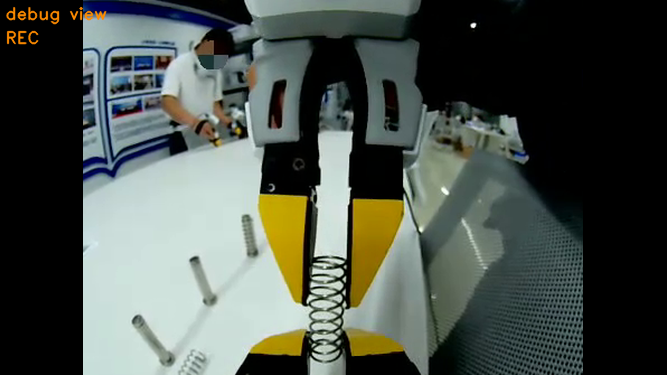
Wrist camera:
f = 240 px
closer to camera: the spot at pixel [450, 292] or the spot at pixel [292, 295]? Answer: The spot at pixel [292, 295].
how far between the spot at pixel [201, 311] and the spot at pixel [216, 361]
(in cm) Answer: Approximately 6.7cm.
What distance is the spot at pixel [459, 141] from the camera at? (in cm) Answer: Approximately 433.9cm.
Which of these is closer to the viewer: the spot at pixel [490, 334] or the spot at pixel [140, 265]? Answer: The spot at pixel [490, 334].
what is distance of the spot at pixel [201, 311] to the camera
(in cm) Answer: Approximately 19.7cm.
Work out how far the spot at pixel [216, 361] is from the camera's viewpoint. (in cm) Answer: Approximately 14.5cm.
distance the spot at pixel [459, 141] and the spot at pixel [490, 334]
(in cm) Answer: Approximately 499.4cm.
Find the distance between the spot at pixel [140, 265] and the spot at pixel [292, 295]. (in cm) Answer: Approximately 31.9cm.
